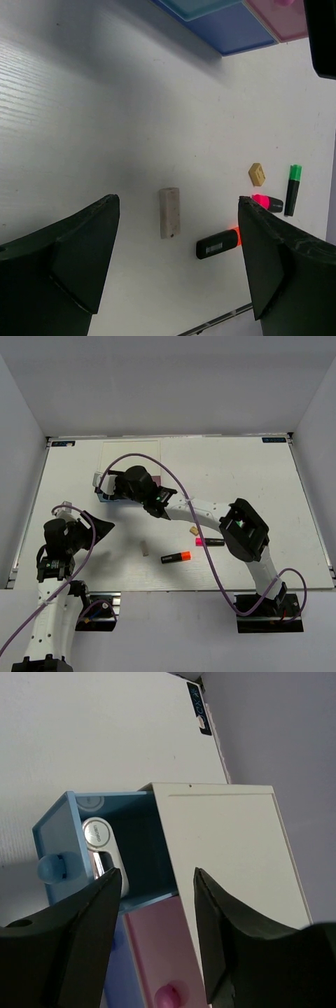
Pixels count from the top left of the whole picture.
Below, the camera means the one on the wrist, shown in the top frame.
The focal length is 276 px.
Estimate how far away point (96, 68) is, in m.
0.24
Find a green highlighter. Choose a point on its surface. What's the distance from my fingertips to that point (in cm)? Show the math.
Where the fingertips would meet: pixel (177, 201), depth ≈ 14.9 cm
Green highlighter: pixel (293, 188), depth ≈ 55.3 cm
Ahead = object depth − fingertip depth = 55.3 − 14.9 = 40.4 cm
Right of the fingertips ≈ 22.0 cm
Down from the fingertips ≈ 1.9 cm
Total distance = √(ahead² + right² + down²) = √(40.4² + 22.0² + 1.9²) = 46.0 cm
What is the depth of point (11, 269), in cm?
6.0
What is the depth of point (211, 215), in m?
0.37
